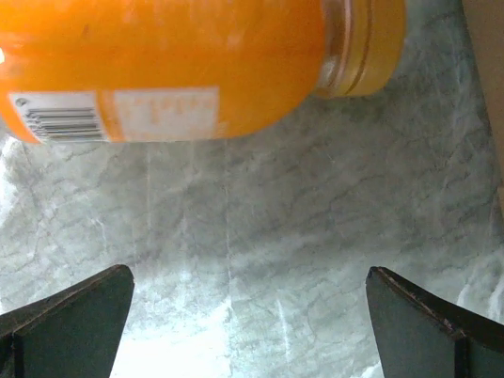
Q: sideways offset the small orange bottle vs gripper
[centimeters]
A: Left by 3.0 cm
Q: Distance the end effector must still advance to come level with the small orange bottle? [centimeters]
A: ~0.9 cm
